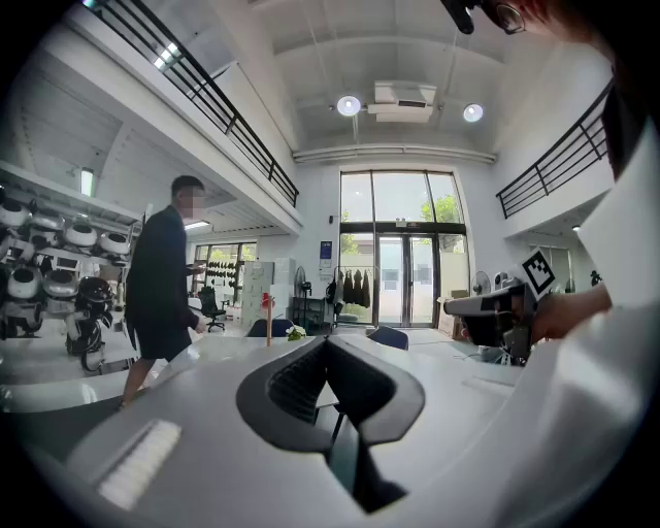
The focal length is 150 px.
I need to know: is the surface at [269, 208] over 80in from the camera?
Yes

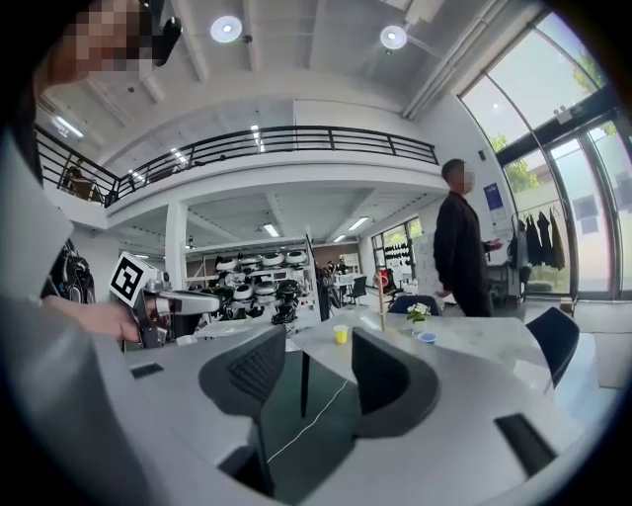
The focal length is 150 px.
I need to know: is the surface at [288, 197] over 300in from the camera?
No

